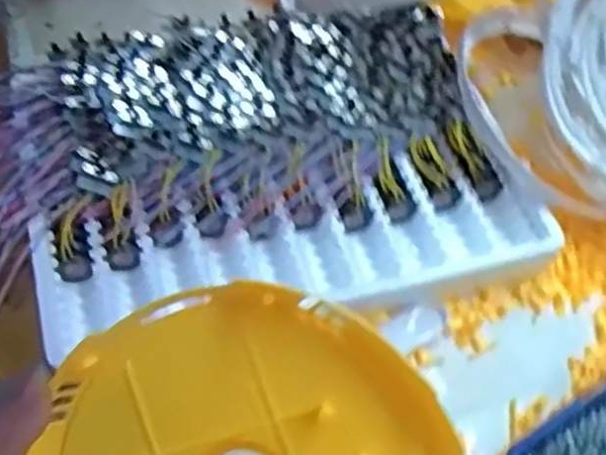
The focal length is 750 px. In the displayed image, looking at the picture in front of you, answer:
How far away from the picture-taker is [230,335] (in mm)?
326

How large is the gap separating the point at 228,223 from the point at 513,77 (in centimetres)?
28.3

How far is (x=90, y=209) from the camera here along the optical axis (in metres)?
0.508

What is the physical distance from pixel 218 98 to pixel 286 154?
67mm

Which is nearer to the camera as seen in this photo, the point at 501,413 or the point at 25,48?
the point at 501,413

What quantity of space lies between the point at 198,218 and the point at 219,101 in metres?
0.093

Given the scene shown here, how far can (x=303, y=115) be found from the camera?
55.0 centimetres

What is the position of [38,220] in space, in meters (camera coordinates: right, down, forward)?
(-0.179, -0.005, 0.493)

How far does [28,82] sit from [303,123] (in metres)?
0.210

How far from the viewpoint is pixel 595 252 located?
558mm

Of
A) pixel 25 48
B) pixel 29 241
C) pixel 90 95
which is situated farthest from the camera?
pixel 25 48

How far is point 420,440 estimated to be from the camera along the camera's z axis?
1.017 ft

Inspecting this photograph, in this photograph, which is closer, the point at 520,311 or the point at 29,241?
the point at 29,241

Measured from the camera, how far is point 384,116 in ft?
1.837

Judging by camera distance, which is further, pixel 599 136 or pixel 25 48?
pixel 25 48

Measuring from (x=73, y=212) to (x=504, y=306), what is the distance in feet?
0.982

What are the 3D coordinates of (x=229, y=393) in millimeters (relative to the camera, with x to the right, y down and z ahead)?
(-32, 70, 325)

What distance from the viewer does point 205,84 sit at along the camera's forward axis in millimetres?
554

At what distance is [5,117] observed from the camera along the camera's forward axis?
0.537 metres

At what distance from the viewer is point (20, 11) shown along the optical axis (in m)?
0.653

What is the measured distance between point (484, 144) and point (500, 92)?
9.0 centimetres

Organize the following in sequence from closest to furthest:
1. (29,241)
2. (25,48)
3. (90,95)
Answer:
(29,241), (90,95), (25,48)

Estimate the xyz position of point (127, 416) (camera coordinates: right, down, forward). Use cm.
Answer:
(-7.7, 8.2, 32.5)
